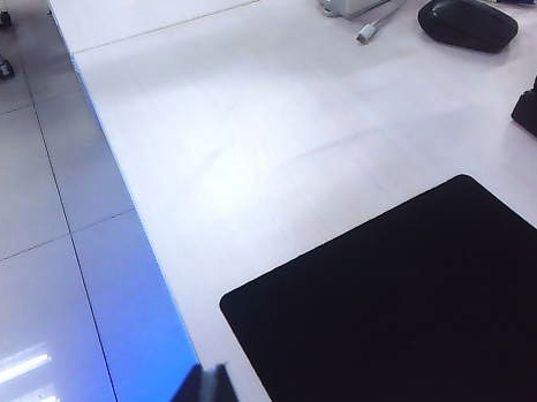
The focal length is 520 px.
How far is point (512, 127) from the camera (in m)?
0.451
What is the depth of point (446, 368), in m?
0.309
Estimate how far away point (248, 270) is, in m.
0.367
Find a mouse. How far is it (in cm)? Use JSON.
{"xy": [468, 23], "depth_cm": 52.3}
